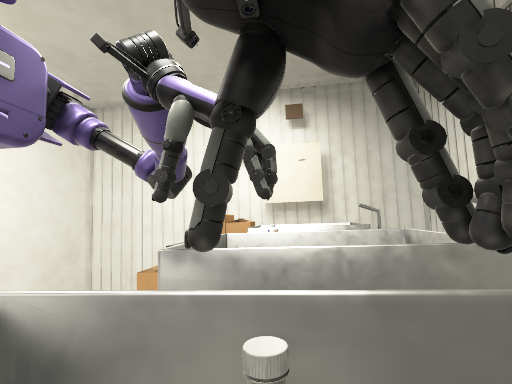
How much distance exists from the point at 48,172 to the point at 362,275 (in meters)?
4.903

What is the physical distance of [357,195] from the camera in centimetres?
439.3

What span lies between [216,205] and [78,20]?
374.5cm

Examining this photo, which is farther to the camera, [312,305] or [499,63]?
[312,305]

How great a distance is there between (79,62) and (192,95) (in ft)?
13.694

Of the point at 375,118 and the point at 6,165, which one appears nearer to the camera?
the point at 6,165

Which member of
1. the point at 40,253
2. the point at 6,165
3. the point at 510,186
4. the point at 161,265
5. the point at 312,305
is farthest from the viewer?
the point at 40,253

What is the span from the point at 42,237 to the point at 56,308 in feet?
15.520

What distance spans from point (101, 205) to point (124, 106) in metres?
1.824

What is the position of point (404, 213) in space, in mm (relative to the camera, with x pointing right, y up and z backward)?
(2249, -326, -4284)

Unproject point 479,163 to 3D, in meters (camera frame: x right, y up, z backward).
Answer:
(0.150, 0.019, -0.189)

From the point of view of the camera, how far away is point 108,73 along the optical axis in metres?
4.020

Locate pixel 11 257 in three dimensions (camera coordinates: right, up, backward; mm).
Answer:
(-3136, -840, -3628)

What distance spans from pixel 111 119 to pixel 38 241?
7.720 ft

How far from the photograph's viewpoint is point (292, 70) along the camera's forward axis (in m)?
4.128

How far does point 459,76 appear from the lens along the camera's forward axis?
14.9cm

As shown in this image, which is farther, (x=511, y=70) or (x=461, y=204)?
(x=461, y=204)

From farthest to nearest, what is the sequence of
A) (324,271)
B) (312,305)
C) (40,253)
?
(40,253)
(324,271)
(312,305)

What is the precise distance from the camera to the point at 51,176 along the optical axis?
4.284 m

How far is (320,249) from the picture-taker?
2.420 ft

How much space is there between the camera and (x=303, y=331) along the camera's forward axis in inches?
11.60

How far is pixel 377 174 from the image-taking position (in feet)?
14.397

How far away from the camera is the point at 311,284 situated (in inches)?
28.87
